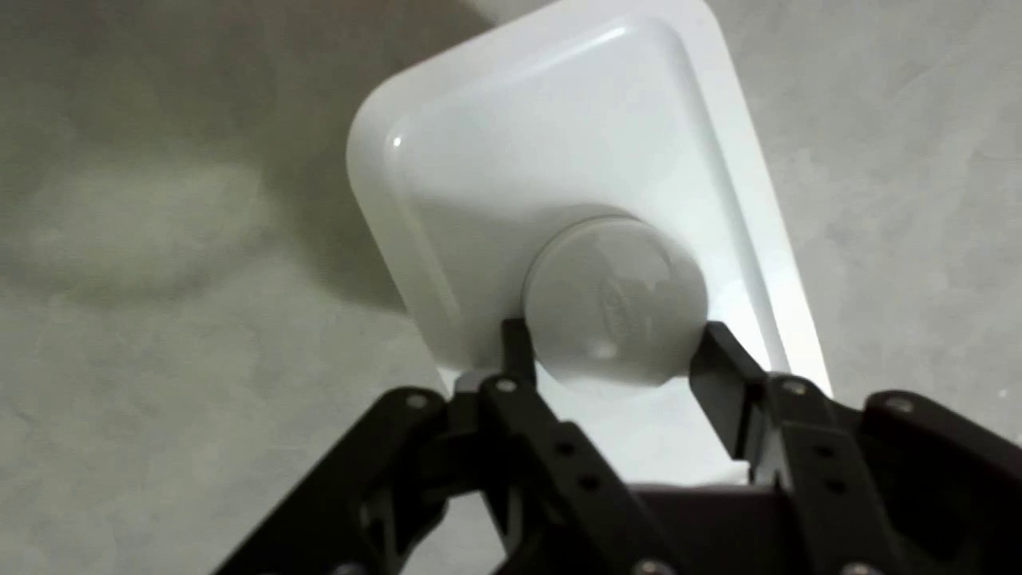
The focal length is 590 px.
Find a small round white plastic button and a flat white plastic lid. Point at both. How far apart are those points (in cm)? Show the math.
Small round white plastic button: pixel (615, 295), depth ≈ 15.9 cm
Flat white plastic lid: pixel (550, 144), depth ≈ 15.3 cm
Gap across the image ≈ 4.4 cm
Depth gap = 15.9 − 15.3 = 0.6 cm
Distance = √(gap across the image² + depth gap²) = √(4.4² + 0.6²) = 4.4 cm
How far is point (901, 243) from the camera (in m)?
0.363
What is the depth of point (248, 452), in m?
0.351
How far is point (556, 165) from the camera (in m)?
0.156
